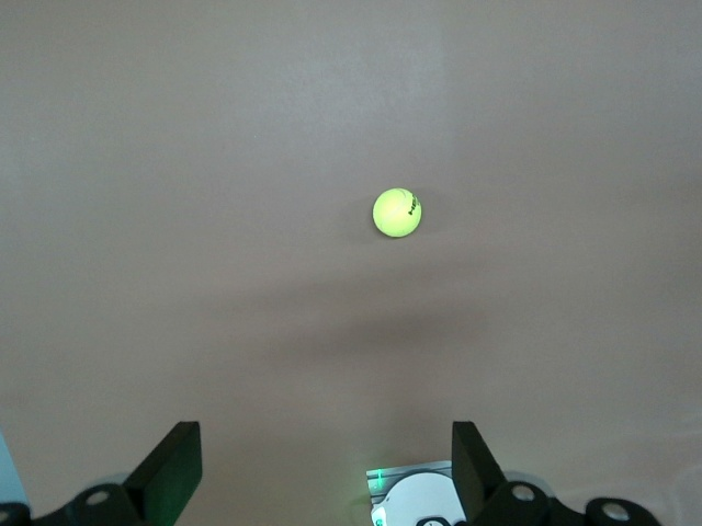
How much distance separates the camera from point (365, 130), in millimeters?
554 millimeters

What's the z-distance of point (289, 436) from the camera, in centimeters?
67.1 centimeters

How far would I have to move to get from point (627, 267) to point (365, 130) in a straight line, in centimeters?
42.1 centimeters

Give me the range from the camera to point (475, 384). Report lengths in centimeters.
65.0 centimeters

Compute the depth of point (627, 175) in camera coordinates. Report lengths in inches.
22.4 inches

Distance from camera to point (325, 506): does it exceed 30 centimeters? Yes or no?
yes

